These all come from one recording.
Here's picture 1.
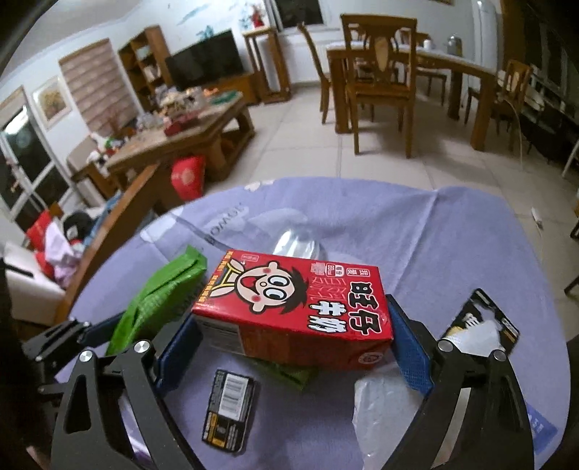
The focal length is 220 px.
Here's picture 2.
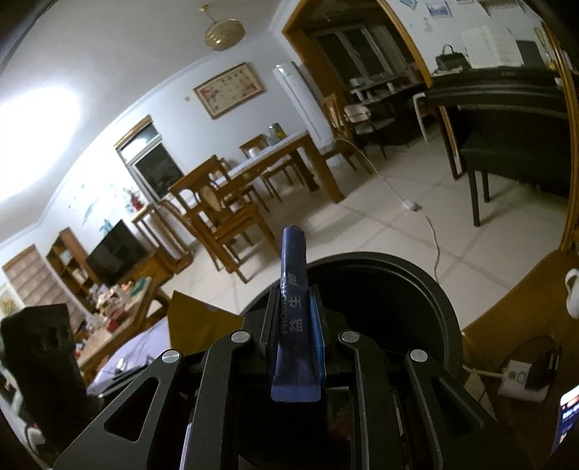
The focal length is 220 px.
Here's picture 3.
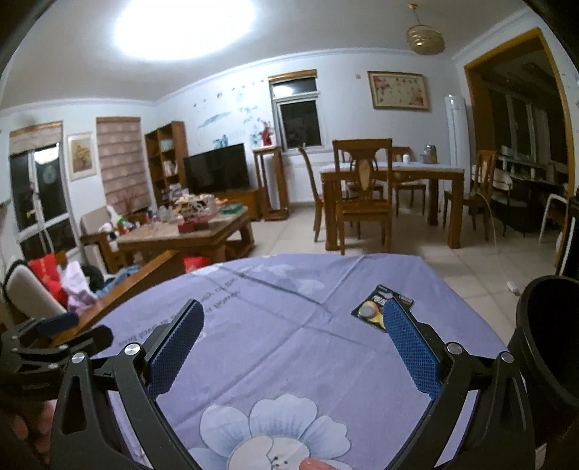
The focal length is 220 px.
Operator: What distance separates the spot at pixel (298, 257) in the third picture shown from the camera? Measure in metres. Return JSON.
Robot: {"answer_m": 0.39}
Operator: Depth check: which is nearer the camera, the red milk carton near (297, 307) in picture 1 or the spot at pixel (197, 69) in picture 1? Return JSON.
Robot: {"answer": "red milk carton near (297, 307) in picture 1"}
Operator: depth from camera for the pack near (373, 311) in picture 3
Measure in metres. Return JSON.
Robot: {"answer_m": 0.24}
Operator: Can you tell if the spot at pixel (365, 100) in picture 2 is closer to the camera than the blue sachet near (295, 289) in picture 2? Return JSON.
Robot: {"answer": false}
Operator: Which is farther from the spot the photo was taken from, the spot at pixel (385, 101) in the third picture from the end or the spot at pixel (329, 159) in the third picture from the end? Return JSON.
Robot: {"answer": "spot at pixel (329, 159) in the third picture from the end"}
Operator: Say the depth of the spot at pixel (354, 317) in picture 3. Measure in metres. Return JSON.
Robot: {"answer_m": 0.24}
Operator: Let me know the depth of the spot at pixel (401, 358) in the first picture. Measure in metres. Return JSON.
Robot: {"answer_m": 0.07}
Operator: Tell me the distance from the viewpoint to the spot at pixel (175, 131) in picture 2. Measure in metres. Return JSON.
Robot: {"answer_m": 2.85}
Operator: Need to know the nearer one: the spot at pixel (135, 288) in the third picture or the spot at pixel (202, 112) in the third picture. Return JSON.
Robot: {"answer": "spot at pixel (135, 288) in the third picture"}
